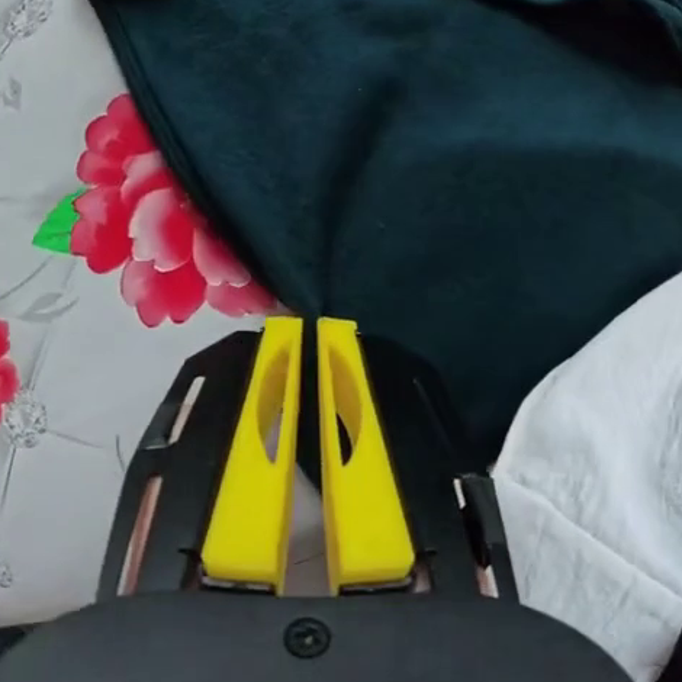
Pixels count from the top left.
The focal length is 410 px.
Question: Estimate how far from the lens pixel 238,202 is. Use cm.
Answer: 17.6 centimeters.

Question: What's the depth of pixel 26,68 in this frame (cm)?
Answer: 15.3 centimeters.

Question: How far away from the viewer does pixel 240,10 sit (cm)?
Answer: 16.7 centimeters.

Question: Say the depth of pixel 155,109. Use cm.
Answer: 16.5 centimeters.

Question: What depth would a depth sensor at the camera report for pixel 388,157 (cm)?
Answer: 18.8 centimeters.

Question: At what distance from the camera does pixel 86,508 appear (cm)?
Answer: 18.8 centimeters.

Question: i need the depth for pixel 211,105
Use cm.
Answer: 17.0 centimeters.

